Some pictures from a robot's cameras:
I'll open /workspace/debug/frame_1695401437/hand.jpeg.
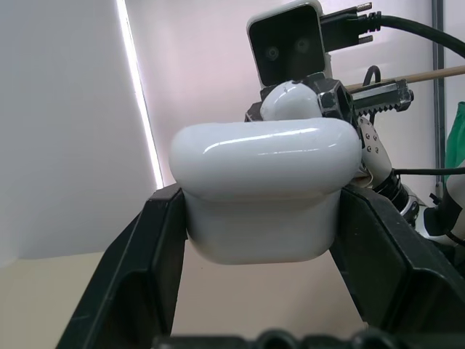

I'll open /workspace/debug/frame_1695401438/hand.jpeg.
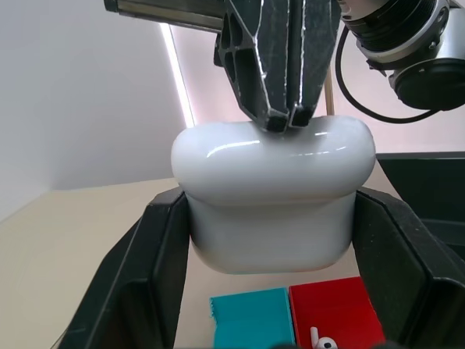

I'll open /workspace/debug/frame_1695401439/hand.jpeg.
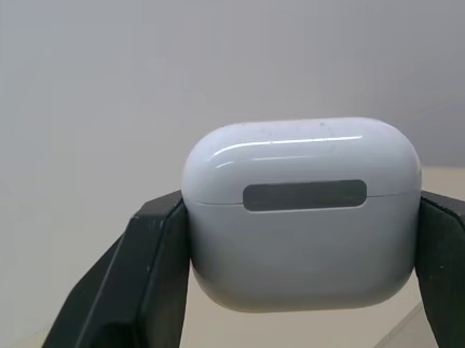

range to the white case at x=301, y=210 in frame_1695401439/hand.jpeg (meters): 0.08
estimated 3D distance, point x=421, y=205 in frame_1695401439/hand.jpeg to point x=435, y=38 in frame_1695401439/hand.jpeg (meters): 0.92
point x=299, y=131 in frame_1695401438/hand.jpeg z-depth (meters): 0.07
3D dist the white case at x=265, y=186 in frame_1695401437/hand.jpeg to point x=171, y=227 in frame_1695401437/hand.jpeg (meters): 0.03
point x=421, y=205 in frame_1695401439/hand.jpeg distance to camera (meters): 0.09
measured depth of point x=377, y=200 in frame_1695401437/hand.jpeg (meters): 0.08
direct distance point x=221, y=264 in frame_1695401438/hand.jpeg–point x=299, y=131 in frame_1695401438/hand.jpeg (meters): 0.05
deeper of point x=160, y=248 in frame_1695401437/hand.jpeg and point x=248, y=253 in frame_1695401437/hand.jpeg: point x=248, y=253 in frame_1695401437/hand.jpeg
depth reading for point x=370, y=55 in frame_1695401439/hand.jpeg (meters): 0.81
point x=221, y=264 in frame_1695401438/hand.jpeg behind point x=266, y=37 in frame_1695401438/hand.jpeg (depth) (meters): 0.03
